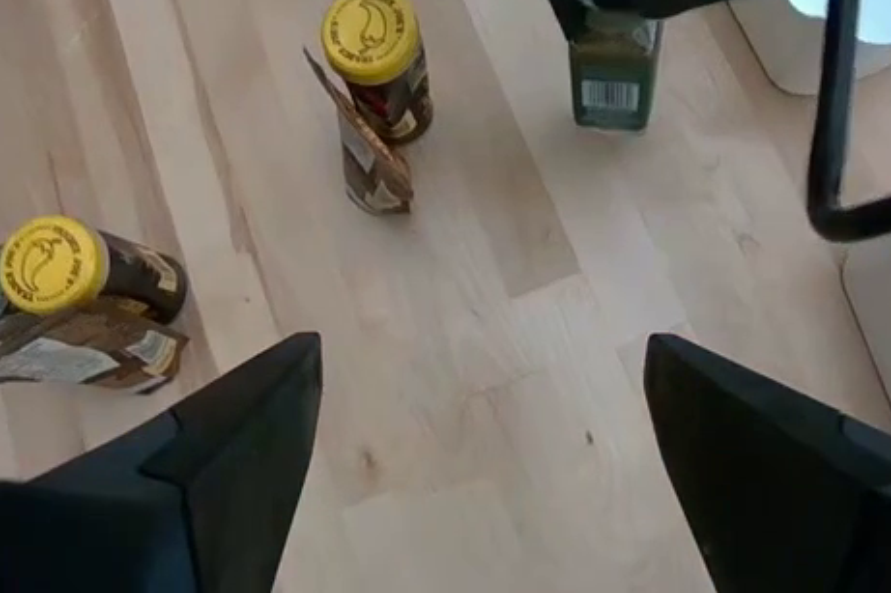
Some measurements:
- Move the end effector until it points at the yellow-lidded jar at pixel (x=372, y=31) — how far in each direction, sideways and vertical?
A: left: 37 mm and down: 48 mm
B: left: 37 mm and up: 48 mm
C: right: 37 mm and down: 48 mm
D: right: 37 mm and up: 48 mm
- B
- how much further forward from the jaw tips to the yellow-lidded jar at pixel (x=372, y=31)
A: 229 mm
B: 144 mm
- A
